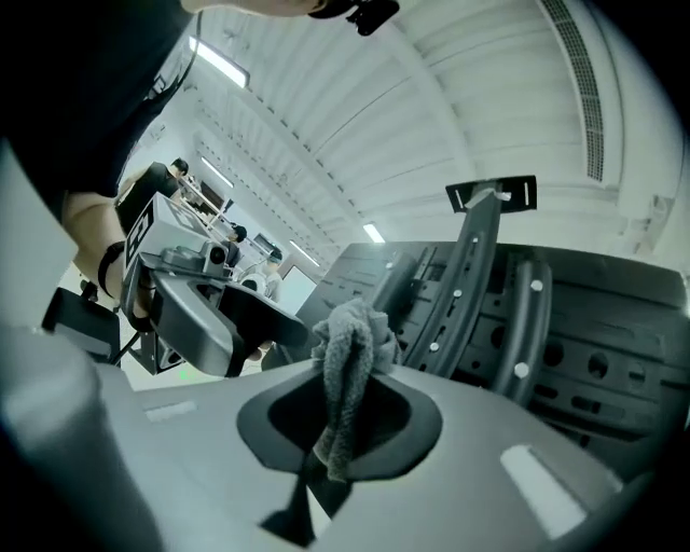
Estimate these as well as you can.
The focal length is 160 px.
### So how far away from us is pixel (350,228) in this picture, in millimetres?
From the viewpoint of this photo, pixel (350,228) is 3042 millimetres away.

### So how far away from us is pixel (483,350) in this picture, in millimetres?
From the viewpoint of this photo, pixel (483,350) is 160 millimetres away.

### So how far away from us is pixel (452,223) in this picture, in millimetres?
From the viewpoint of this photo, pixel (452,223) is 1641 millimetres away.

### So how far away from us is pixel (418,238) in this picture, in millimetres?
From the viewpoint of this photo, pixel (418,238) is 2221 millimetres away.

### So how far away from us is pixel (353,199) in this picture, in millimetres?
From the viewpoint of this photo, pixel (353,199) is 2354 millimetres away.

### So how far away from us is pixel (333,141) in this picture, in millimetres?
From the viewpoint of this photo, pixel (333,141) is 1604 millimetres away.

